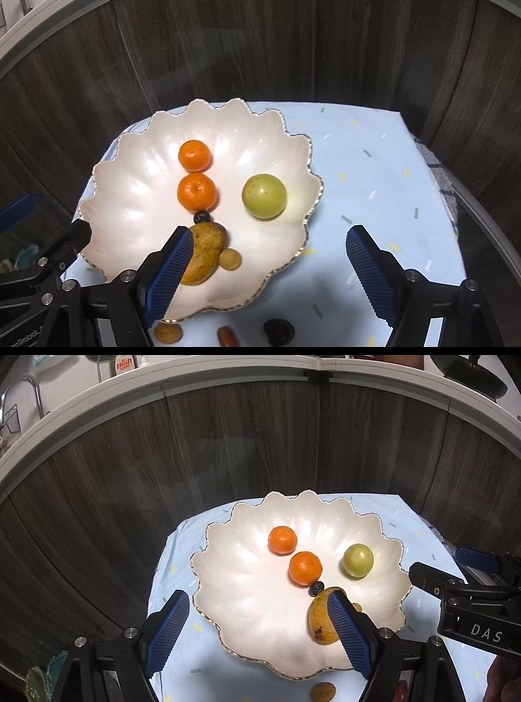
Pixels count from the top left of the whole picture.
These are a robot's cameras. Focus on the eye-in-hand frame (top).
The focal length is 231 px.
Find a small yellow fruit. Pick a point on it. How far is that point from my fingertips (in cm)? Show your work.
Where the fingertips would meet: pixel (271, 228), depth ≈ 12.9 cm
Small yellow fruit: pixel (229, 259), depth ≈ 21.2 cm
Forward = object depth − fingertip depth = 21.2 − 12.9 = 8.3 cm
Right of the fingertips ≈ -4.0 cm
Down from the fingertips ≈ 5.7 cm
Distance = √(forward² + right² + down²) = √(8.3² + (-4.0)² + 5.7²) = 10.8 cm
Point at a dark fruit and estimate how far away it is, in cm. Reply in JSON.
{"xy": [278, 332], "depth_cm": 16.4}
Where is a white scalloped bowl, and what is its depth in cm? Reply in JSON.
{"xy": [117, 162], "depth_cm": 27.1}
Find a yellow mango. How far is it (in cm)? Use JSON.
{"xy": [207, 256], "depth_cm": 20.4}
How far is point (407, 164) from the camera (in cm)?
29.0
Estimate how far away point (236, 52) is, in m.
0.471
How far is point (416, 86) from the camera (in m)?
0.332
